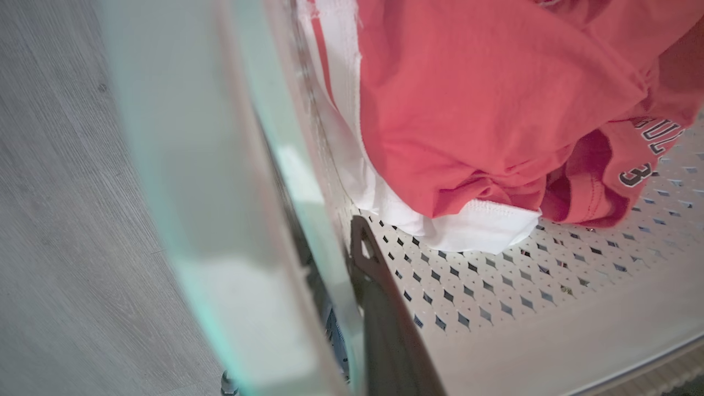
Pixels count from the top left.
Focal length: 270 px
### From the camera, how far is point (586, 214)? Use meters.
0.194 m

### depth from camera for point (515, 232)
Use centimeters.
19.4 cm

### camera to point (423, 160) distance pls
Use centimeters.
14.7 cm

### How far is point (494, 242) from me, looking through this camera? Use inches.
7.8 in

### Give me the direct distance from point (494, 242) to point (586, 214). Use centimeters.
7.1 cm

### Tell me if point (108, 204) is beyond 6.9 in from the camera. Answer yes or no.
yes

